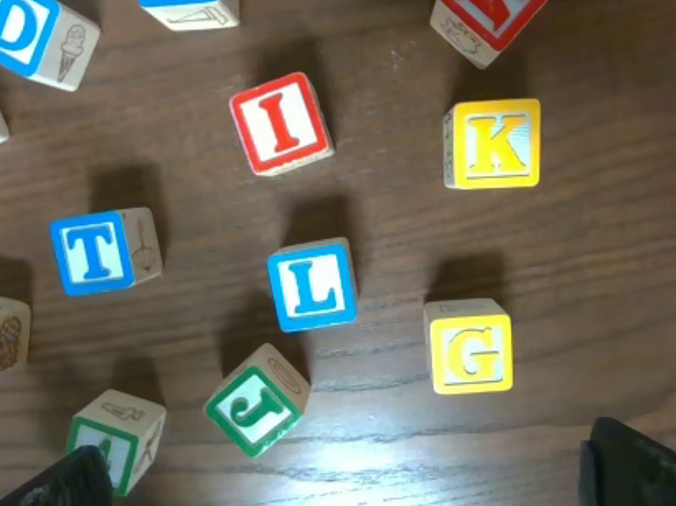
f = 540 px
Q: Teleop here, how wide is the red-lettered cube at 282,131 so I can set the jaws? Tell me briefly.
A: I'd put it at 3.1 cm.
Q: Tell me the width of the green block at 249,409 in the real world. Tell me briefly.
A: Somewhere near 2.9 cm.
Q: Give me the range from the camera to the yellow-framed cube at 492,129. Tell me briefly.
A: Approximately 18.8 cm.
